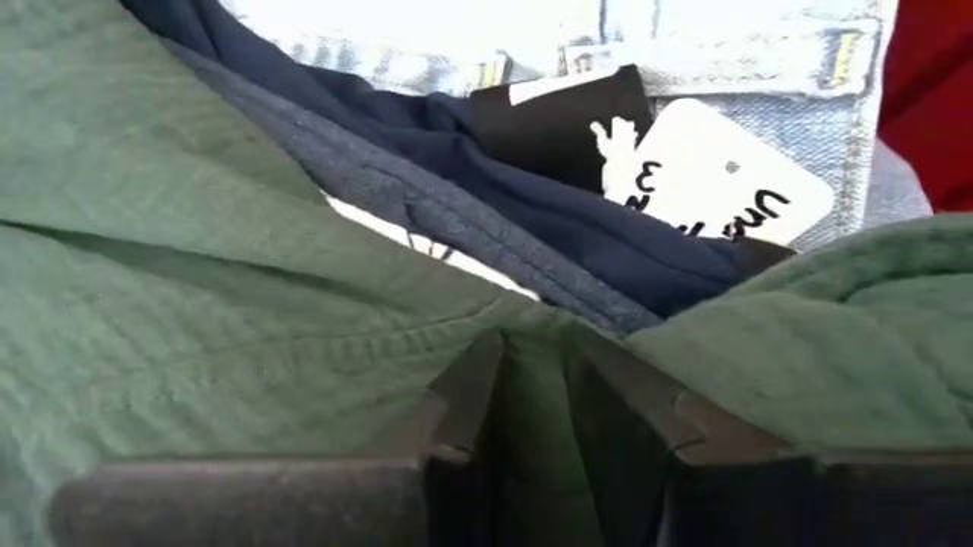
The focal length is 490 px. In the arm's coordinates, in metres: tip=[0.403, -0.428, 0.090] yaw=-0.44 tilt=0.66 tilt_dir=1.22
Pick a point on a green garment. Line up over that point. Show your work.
Green garment: at (532, 310)
Going straight down, the gripper lands at: (533, 359)
Gap right in the picture ≈ 0.000 m
Gap up in the picture ≈ 0.009 m
Picture right, in the arm's axes = (cos(yaw), sin(yaw)) = (cos(-0.44), sin(-0.44)) = (0.905, -0.426)
Picture up, in the arm's axes = (-sin(yaw), cos(yaw)) = (0.426, 0.905)
Move = gap right * picture right + gap up * picture up = 0.000 * (0.905, -0.426) + 0.009 * (0.426, 0.905) = (0.004, 0.008) m
Target = tip + move = (0.403, -0.428) + (0.004, 0.008) = (0.407, -0.420) m
Distance to move = sqrt(0.004^2 + 0.008^2) = 0.009 m
Lined up already (within 0.02 m)? 0.009 < 0.02, so yes
